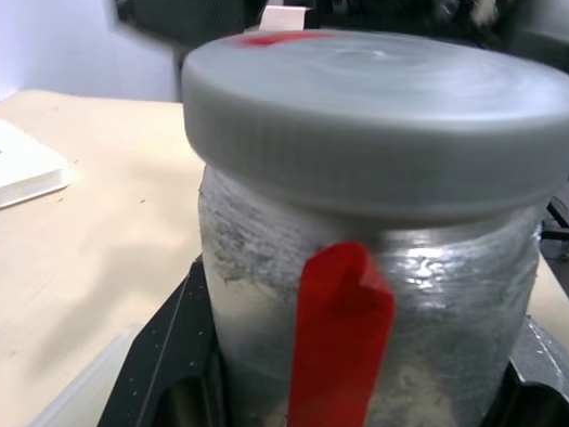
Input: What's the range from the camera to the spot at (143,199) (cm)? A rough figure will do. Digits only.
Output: 38
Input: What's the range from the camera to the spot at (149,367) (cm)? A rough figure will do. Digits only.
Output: 6
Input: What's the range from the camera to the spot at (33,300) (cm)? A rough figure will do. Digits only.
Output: 27
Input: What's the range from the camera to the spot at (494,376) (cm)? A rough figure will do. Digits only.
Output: 6
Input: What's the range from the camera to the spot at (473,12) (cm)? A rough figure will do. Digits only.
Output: 12
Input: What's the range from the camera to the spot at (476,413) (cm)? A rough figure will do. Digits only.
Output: 6
